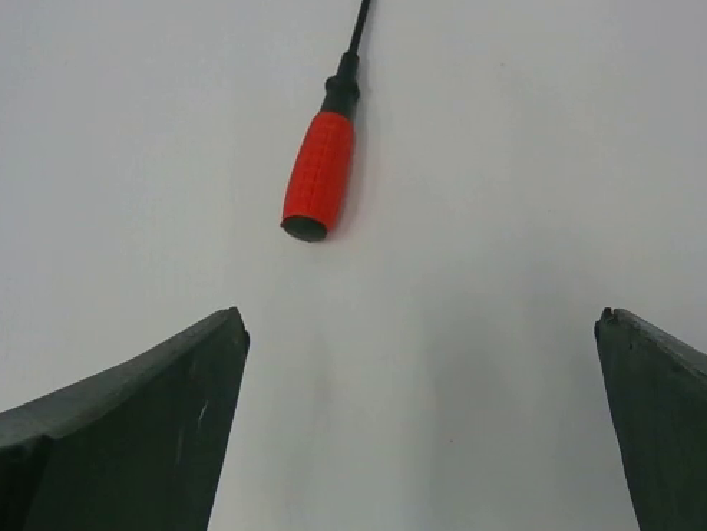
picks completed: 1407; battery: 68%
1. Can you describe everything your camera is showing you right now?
A screwdriver with a red and black handle lies on a plain white surface, its dark shaft running out of the top of the view. My two dark gripper fingers reach in from the lower left and lower right corners, with nothing held between them.
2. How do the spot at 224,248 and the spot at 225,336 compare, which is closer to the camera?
The spot at 225,336 is closer.
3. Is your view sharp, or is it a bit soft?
A bit soft
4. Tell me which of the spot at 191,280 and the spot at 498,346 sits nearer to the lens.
The closer one is the spot at 498,346.
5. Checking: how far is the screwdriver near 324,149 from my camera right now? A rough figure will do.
About 26 cm from the camera.
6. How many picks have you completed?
1407 picks
